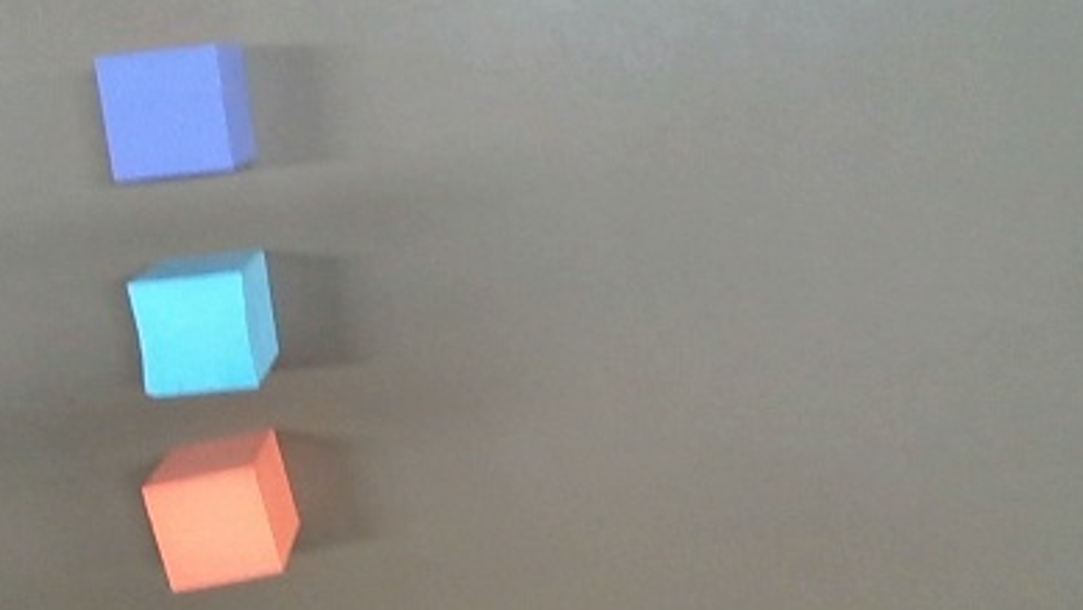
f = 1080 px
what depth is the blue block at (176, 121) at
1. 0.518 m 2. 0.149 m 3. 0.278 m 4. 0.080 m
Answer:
1
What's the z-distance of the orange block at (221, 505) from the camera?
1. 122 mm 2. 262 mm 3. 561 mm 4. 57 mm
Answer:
3
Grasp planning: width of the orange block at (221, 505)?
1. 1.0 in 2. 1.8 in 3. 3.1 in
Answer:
3
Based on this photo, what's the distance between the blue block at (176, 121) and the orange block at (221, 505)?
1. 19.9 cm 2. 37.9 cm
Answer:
1
